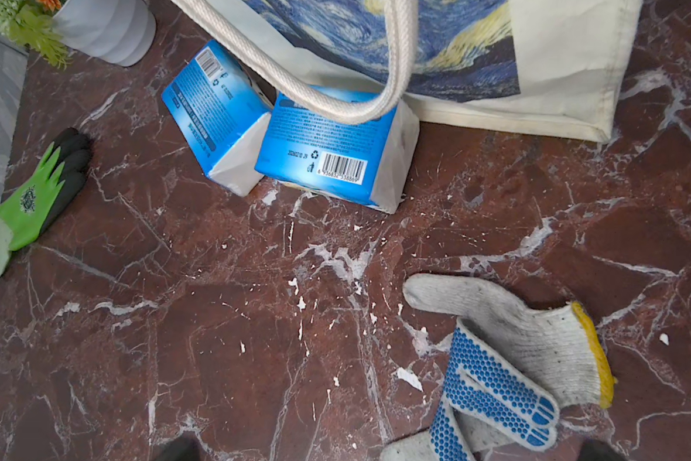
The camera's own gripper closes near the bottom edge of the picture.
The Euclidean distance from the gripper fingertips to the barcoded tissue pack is 28.4 centimeters.
